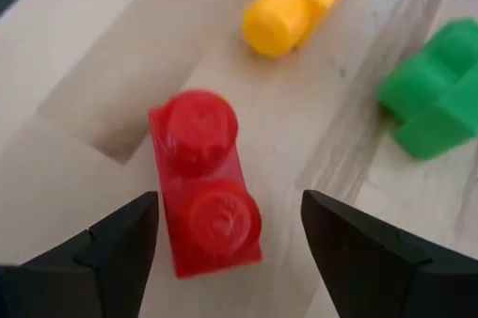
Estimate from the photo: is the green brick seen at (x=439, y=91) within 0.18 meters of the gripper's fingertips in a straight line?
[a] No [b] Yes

[b] Yes

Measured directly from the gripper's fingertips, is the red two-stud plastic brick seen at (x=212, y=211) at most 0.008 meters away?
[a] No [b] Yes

[a] No

